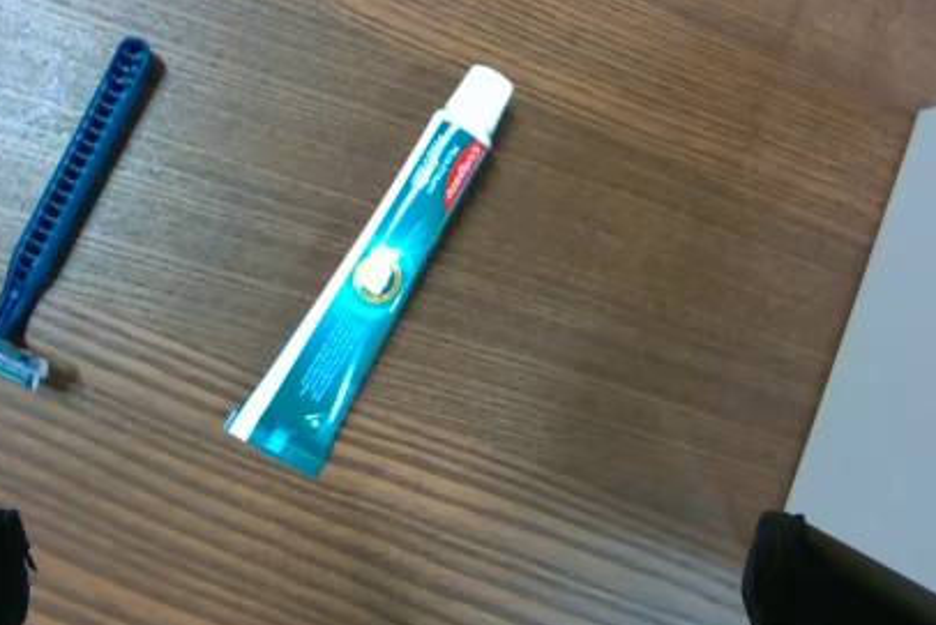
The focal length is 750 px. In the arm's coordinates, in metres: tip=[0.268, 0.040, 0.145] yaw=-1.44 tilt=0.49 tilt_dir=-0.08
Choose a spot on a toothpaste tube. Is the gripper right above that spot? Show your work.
Toothpaste tube: pixel (284, 420)
Going straight down, the gripper lands at: (335, 397)
Error right in the image ≈ -0.017 m
Error up in the image ≈ -0.008 m
Image right, in the arm's axes = (cos(yaw), sin(yaw)) = (cos(-1.44), sin(-1.44)) = (0.130, -0.991)
Image up, in the arm's axes = (-sin(yaw), cos(yaw)) = (0.991, 0.130)
Move = error right * image right + error up * image up = -0.017 * (0.130, -0.991) + (-0.008) * (0.991, 0.130) = (-0.010, 0.016) m
Target = tip + move = (0.268, 0.040) + (-0.010, 0.016) = (0.258, 0.056) m
Distance to move = sqrt((-0.010)^2 + 0.016^2) = 0.019 m
Lined up (within 0.02 m)? 0.019 < 0.02, so yes
